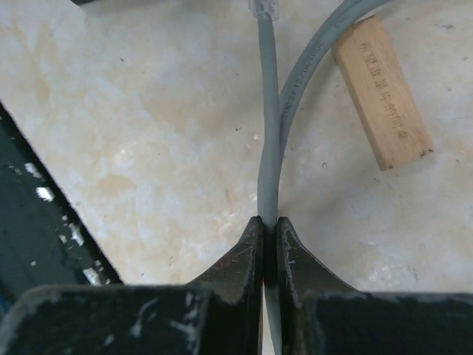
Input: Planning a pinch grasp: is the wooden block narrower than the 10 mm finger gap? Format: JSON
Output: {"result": false}
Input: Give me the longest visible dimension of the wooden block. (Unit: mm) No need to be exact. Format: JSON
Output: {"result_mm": 73}
